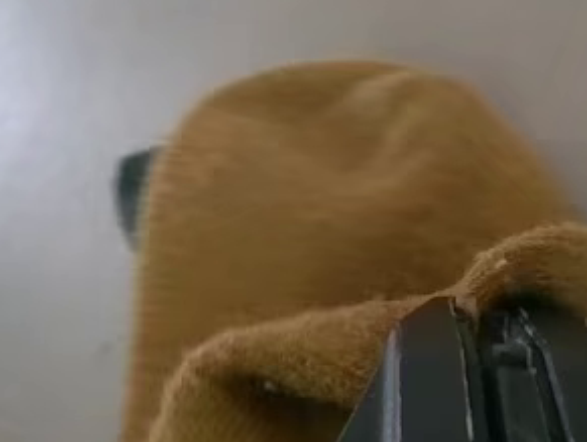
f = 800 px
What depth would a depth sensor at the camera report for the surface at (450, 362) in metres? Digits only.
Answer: 0.072
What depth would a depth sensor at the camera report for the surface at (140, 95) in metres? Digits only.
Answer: 0.287
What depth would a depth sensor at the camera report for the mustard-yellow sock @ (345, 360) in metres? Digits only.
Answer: 0.094
